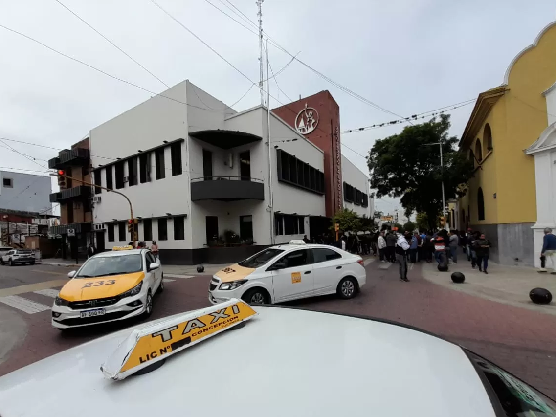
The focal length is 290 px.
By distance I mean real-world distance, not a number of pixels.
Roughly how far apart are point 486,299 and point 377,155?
21690 mm

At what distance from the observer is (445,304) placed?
300 inches

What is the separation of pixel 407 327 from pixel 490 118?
642 inches

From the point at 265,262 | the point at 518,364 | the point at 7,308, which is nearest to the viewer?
the point at 518,364

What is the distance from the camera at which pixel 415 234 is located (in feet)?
57.2

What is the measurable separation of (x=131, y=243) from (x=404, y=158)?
23.1 m

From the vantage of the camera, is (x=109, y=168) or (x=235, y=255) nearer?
(x=235, y=255)

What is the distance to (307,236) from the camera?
26.6 metres

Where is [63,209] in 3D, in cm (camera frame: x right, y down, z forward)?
(-2321, 8, 3114)

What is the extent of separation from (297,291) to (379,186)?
75.7 ft

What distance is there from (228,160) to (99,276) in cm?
1584

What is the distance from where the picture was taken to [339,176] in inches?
1268

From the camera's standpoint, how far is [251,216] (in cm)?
2081

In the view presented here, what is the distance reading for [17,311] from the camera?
8362mm

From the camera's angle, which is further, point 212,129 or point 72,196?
point 72,196

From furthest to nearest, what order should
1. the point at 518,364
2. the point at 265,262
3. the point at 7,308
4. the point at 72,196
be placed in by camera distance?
1. the point at 72,196
2. the point at 7,308
3. the point at 265,262
4. the point at 518,364

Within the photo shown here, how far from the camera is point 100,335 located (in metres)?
5.93

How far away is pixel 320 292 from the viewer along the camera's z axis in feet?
25.6

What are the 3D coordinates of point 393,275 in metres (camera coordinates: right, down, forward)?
(4.69, 2.72, 12.17)

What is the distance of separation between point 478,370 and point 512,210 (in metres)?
14.9

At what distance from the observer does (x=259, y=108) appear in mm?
20589

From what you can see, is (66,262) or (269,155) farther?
(66,262)

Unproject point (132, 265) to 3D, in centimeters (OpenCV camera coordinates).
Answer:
(-378, 146, 751)
